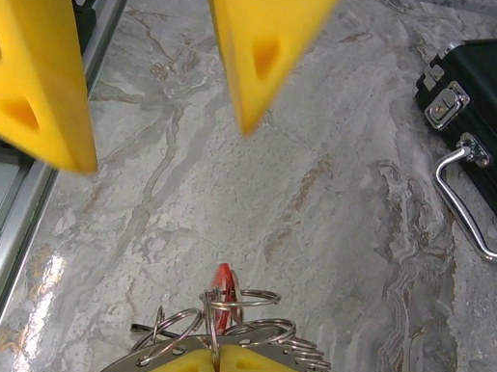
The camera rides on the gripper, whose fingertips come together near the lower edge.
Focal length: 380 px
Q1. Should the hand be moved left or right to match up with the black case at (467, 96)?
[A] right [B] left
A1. [A] right

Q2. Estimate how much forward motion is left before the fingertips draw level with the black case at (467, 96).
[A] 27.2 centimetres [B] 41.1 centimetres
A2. [A] 27.2 centimetres

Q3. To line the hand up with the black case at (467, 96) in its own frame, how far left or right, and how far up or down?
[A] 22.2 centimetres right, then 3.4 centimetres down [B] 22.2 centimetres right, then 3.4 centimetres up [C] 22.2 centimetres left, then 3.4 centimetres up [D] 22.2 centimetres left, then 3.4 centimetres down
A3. [B] 22.2 centimetres right, then 3.4 centimetres up

